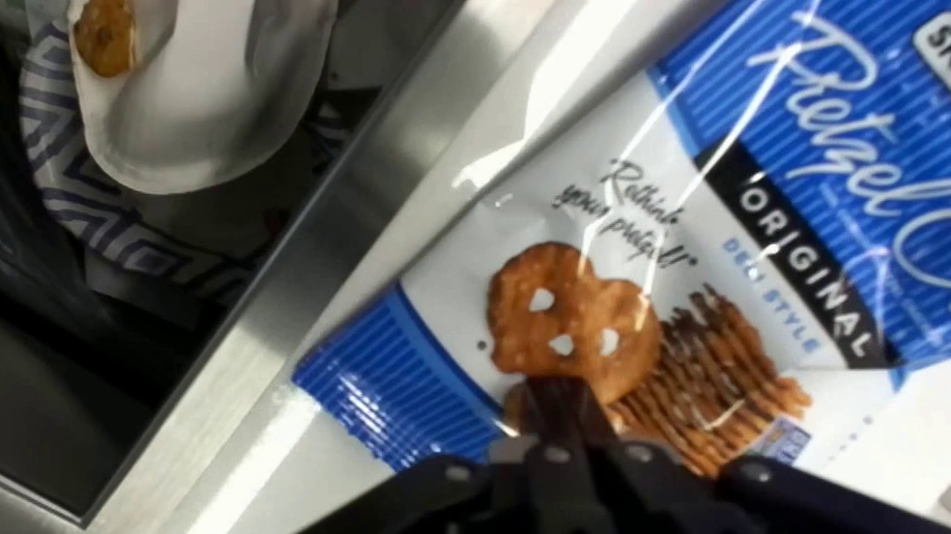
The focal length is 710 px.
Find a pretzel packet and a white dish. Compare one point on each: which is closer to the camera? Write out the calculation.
Pretzel packet: at (753, 247), depth ≈ 15.9 cm
White dish: at (190, 119), depth ≈ 28.9 cm
Depths: 15.9 < 28.9
Answer: pretzel packet
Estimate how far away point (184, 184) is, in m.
0.313
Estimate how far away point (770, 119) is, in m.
0.154
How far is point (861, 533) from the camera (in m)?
0.104
